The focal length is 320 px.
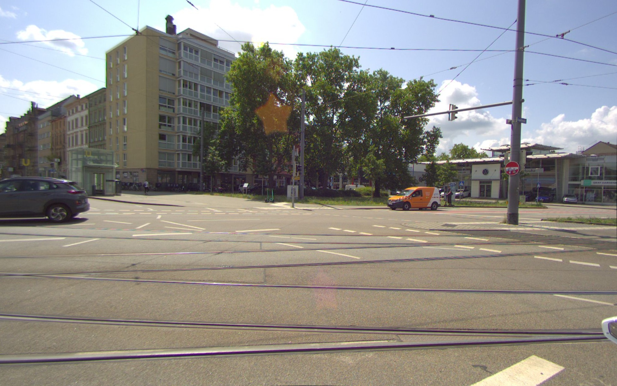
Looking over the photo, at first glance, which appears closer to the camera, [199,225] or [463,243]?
[463,243]

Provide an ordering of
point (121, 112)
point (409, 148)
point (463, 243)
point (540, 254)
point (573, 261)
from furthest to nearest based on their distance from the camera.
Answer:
point (121, 112)
point (409, 148)
point (463, 243)
point (540, 254)
point (573, 261)

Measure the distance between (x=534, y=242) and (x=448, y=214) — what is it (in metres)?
9.04

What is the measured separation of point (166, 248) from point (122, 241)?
1740 millimetres

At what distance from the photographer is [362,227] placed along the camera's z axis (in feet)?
37.4

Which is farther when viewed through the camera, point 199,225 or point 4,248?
point 199,225

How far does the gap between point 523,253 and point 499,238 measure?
2.24 meters

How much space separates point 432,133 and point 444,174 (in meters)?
11.9

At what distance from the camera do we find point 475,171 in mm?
61816

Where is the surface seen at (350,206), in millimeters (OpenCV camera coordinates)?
(3188, 859, 25332)

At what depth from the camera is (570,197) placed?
48304mm

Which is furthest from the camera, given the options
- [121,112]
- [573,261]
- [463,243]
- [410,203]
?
[121,112]

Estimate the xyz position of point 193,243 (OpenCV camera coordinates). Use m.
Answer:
(-3.00, 1.17, 8.11)

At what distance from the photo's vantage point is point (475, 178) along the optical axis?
61928 millimetres

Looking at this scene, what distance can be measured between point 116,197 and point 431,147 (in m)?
37.9

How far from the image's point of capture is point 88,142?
6107 cm

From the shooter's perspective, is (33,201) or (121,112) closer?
(33,201)

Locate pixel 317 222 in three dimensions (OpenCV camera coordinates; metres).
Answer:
(0.28, 1.05, 12.57)

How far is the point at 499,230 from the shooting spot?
11.3 metres

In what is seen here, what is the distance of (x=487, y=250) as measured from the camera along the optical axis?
7846 millimetres

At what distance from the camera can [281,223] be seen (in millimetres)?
12083

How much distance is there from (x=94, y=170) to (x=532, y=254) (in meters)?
34.5

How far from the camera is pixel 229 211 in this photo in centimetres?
1850
